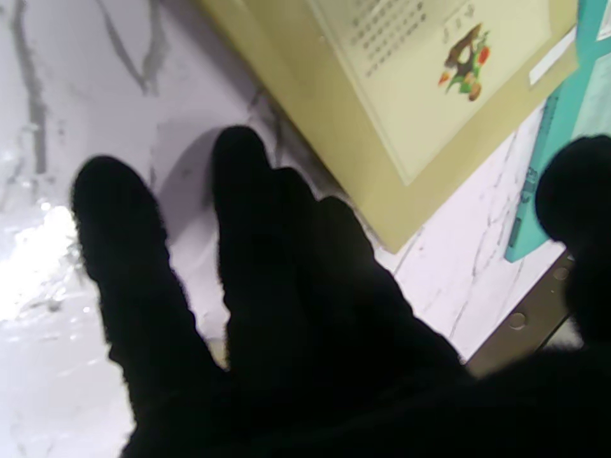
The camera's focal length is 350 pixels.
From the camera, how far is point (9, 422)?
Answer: 10.8 cm.
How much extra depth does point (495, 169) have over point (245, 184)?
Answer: 11.5 cm.
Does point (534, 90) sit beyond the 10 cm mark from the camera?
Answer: Yep.
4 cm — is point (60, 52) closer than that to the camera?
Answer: Nope.
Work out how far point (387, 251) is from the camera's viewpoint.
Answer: 17.9 cm.
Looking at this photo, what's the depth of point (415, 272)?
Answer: 20.8 cm.
